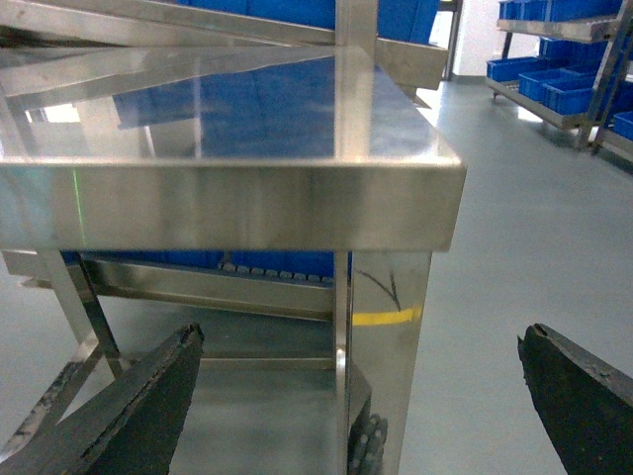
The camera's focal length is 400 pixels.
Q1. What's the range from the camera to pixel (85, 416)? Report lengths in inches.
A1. 2.8

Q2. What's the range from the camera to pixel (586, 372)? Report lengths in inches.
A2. 3.0

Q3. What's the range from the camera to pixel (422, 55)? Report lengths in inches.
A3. 27.4

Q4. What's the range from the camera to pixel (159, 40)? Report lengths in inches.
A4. 25.8

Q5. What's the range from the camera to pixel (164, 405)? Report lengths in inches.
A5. 3.3

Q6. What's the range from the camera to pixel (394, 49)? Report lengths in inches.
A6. 27.3

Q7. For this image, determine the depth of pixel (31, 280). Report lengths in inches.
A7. 38.5

